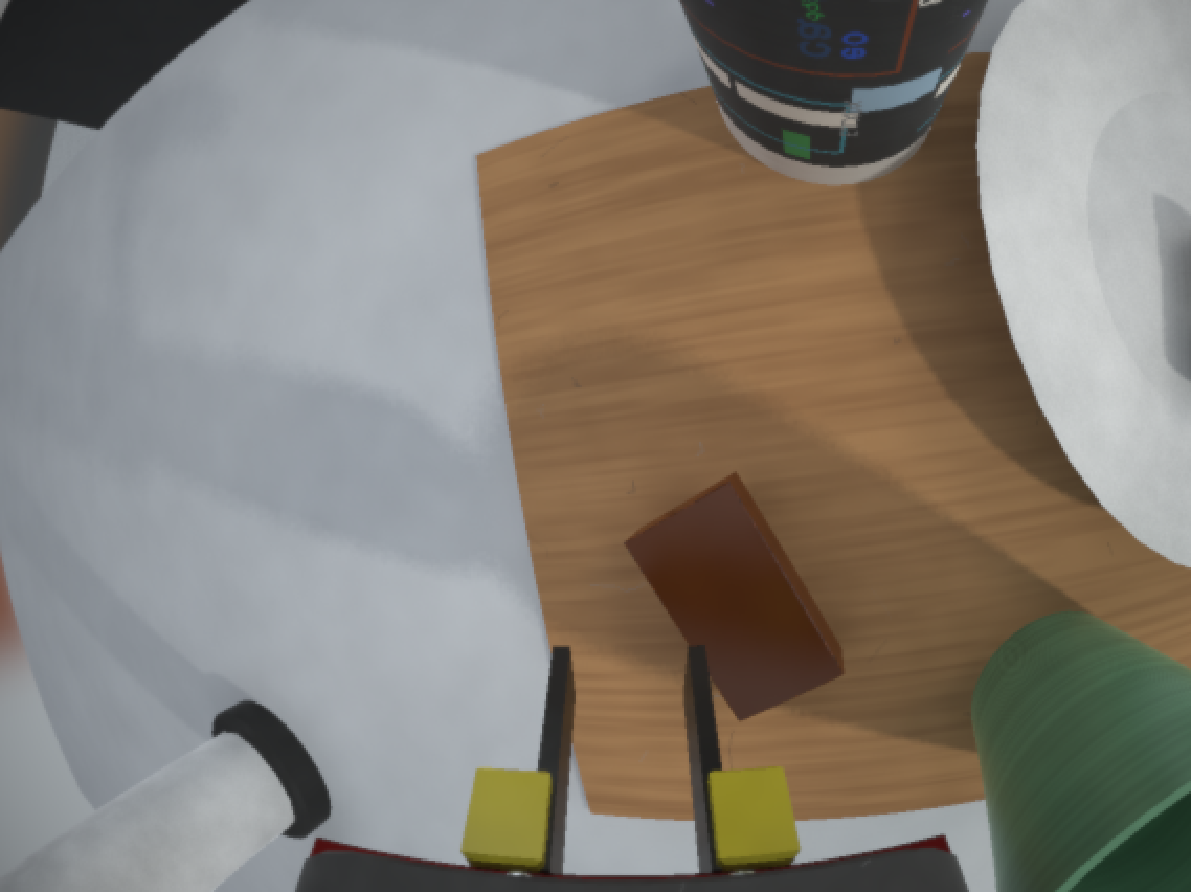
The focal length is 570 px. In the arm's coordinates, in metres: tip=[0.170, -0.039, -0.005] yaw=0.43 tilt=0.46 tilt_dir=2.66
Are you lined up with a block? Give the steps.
Block: at (737, 597)
Spot straight below the gripper: (671, 604)
Error right in the image: about 0.022 m
Error up in the image: about 0.011 m
Image right, in the arm's axes = (cos(yaw), sin(yaw)) = (cos(0.43), sin(0.43)) = (0.909, 0.417)
Image up, in the arm's axes = (-sin(yaw), cos(yaw)) = (-0.417, 0.909)
Move = error right * image right + error up * image up = 0.022 * (0.909, 0.417) + 0.011 * (-0.417, 0.909) = (0.015, 0.019) m
New position = tip + move = (0.170, -0.039) + (0.015, 0.019) = (0.185, -0.020) m
Distance to move = sqrt(0.015^2 + 0.019^2) = 0.024 m
Lined up (within 0.02 m)? 0.024 >= 0.02, so no
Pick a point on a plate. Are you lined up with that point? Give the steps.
Plate: at (1122, 260)
Spot straight below the gripper: (671, 604)
Error right in the image: about 0.142 m
Error up in the image: about 0.111 m
Image right, in the arm's axes = (cos(yaw), sin(yaw)) = (cos(0.43), sin(0.43)) = (0.909, 0.417)
Image up, in the arm's axes = (-sin(yaw), cos(yaw)) = (-0.417, 0.909)
Move = error right * image right + error up * image up = 0.142 * (0.909, 0.417) + 0.111 * (-0.417, 0.909) = (0.083, 0.160) m
New position = tip + move = (0.170, -0.039) + (0.083, 0.160) = (0.253, 0.121) m
Distance to move = sqrt(0.083^2 + 0.160^2) = 0.180 m
Lined up (within 0.02 m)? 0.180 >= 0.02, so no
